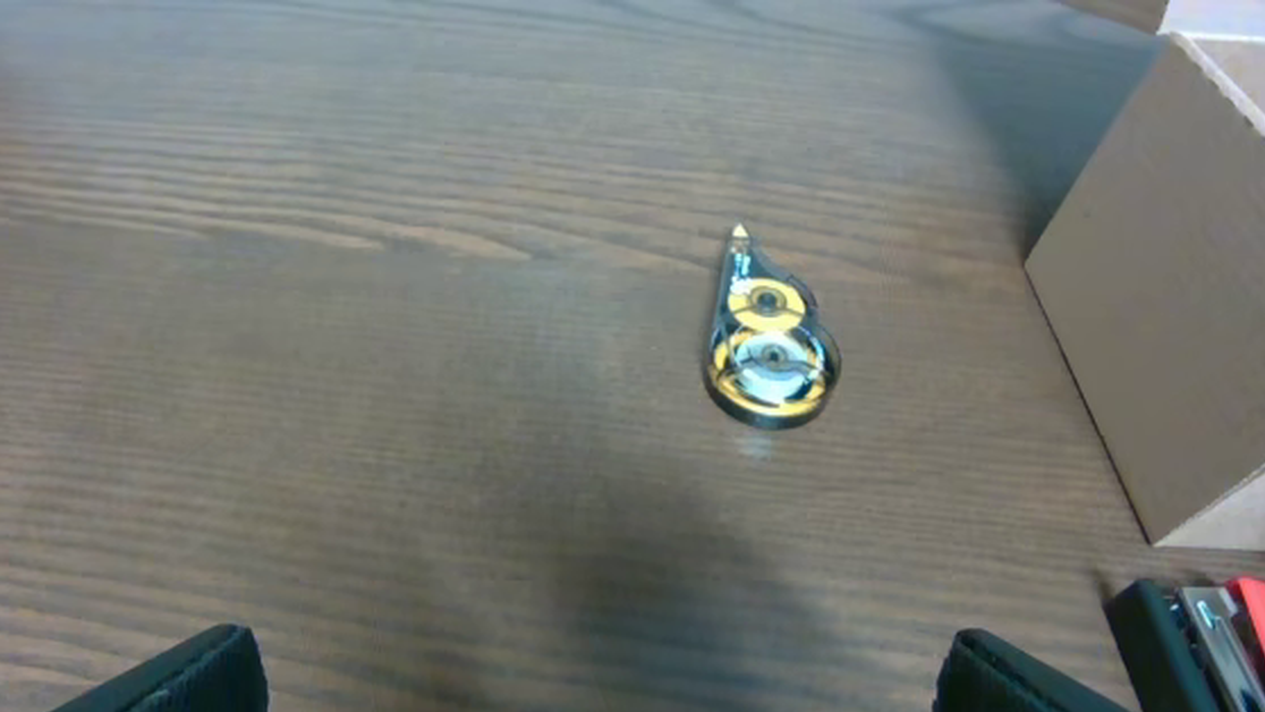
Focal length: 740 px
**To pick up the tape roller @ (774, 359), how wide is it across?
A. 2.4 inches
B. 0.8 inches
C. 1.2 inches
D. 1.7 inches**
D

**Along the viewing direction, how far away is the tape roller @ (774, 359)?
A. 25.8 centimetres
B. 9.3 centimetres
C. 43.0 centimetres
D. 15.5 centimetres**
A

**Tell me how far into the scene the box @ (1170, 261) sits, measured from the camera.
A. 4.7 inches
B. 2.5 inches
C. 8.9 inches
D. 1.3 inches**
C

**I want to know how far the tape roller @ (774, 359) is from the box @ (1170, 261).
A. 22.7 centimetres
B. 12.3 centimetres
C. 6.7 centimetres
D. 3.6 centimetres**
B

